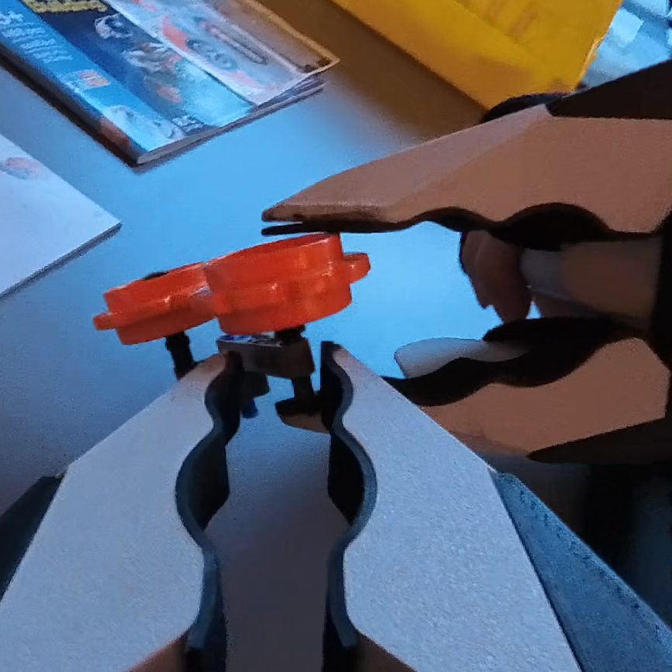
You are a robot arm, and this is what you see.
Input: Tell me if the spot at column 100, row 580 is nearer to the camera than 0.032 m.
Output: No.
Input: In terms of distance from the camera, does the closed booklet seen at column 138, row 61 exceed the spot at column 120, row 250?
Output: Yes.
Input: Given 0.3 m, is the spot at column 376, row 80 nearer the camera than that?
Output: No.
